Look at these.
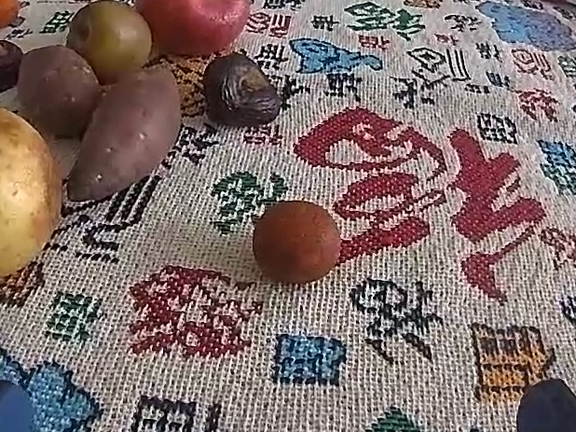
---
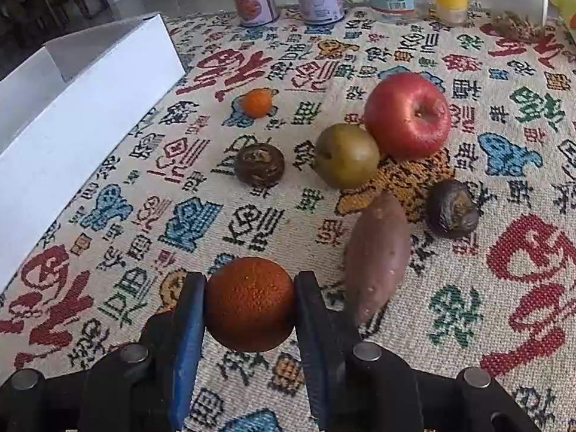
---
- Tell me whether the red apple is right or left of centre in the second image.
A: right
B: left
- A
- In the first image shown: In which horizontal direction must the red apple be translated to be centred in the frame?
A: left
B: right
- B
